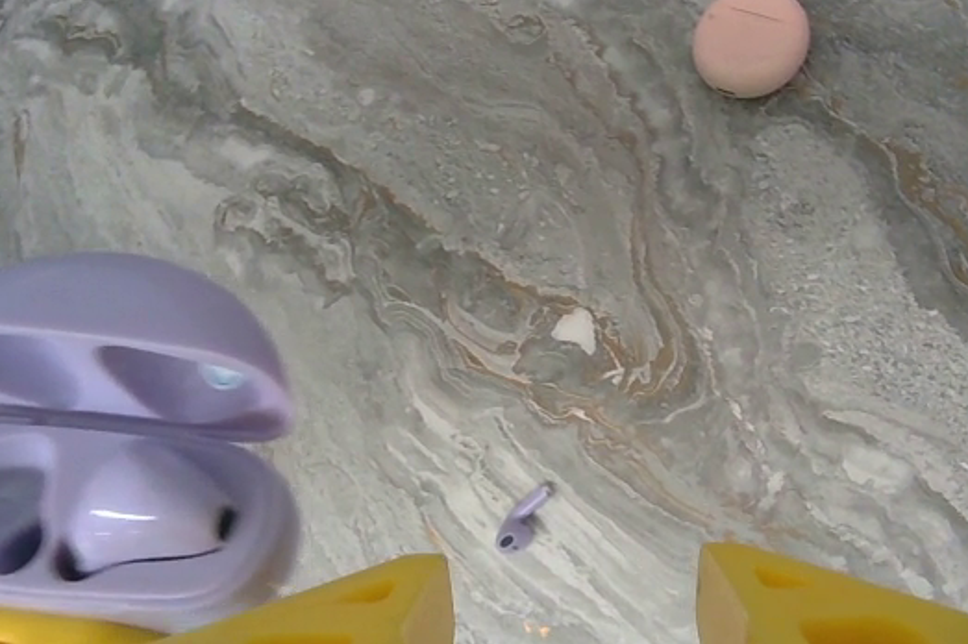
If the camera wanted to lean toward the case at (124, 376), which way would it lean, left or right? Format: JSON
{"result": "left"}
For a person standing opposite the camera and facing it, which side of the salmon-pink disc at (754, 30) is the earbud at (515, 533) on from their point of view, right or left? Format: JSON
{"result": "right"}
If a flashlight at the earbud at (515, 533) were aimed straight at the salmon-pink disc at (754, 30), which way across the photo would its beam point, right or left? Format: JSON
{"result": "right"}
